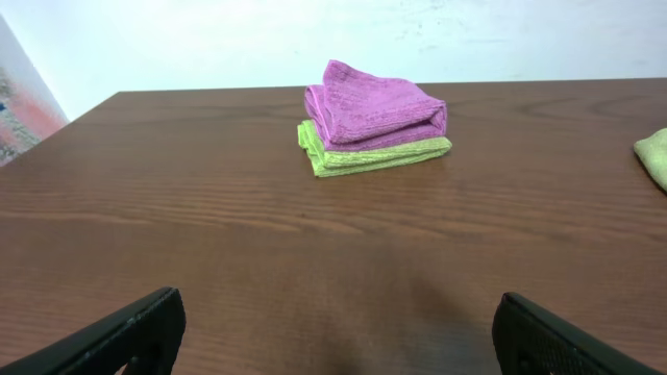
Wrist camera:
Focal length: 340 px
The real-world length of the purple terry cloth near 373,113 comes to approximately 15.9 cm.
